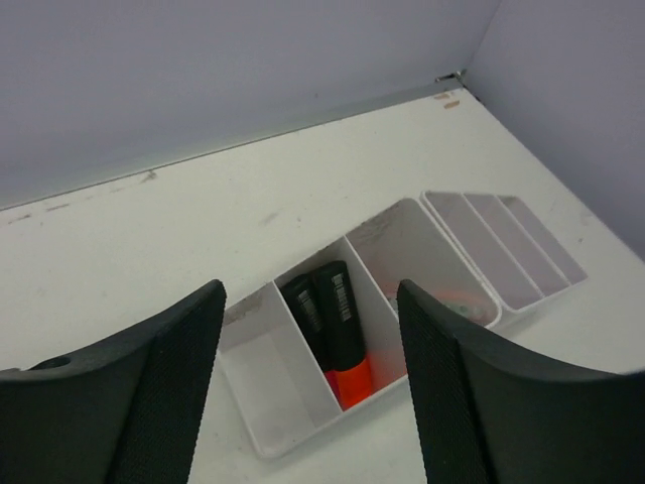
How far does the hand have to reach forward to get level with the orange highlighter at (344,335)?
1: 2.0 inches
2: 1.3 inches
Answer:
1
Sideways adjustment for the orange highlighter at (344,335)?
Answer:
0.7 inches right
